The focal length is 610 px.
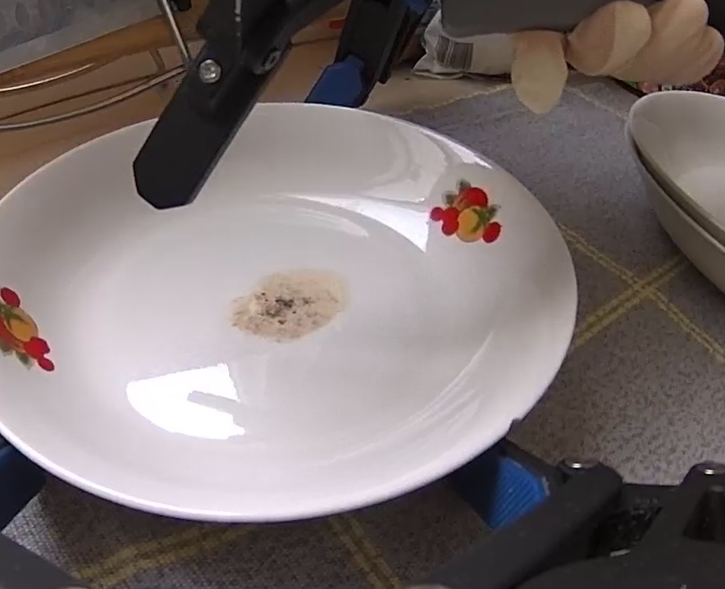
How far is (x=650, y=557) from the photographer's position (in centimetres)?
6.8

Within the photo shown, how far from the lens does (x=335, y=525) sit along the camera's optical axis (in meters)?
0.138

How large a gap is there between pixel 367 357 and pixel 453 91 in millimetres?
229

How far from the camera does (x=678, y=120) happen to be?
27.5 centimetres

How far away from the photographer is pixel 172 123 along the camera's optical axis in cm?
13.7

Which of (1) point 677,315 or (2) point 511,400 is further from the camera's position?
(1) point 677,315

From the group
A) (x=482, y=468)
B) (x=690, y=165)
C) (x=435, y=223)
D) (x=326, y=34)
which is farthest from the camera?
(x=326, y=34)

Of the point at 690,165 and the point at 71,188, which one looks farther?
the point at 690,165

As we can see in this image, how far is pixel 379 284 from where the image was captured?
19.2cm

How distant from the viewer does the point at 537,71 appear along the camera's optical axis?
0.549 feet

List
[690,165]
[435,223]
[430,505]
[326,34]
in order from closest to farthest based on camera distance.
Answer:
[430,505]
[435,223]
[690,165]
[326,34]

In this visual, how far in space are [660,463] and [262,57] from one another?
152 mm

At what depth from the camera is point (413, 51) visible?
37.0 centimetres

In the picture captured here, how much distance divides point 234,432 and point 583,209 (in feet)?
0.605

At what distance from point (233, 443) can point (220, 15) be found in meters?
0.098

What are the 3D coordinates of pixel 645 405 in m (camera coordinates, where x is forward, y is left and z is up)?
(0.175, -0.090, -0.034)

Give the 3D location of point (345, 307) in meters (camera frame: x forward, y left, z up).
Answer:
(0.182, 0.005, -0.004)

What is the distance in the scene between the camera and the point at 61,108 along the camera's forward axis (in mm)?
305

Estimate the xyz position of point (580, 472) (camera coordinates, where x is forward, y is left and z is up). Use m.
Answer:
(0.096, -0.038, -0.030)

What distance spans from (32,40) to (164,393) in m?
0.161

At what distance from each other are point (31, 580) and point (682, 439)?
0.174 meters

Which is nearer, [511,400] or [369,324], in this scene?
[511,400]

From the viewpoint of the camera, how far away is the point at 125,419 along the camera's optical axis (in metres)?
0.140
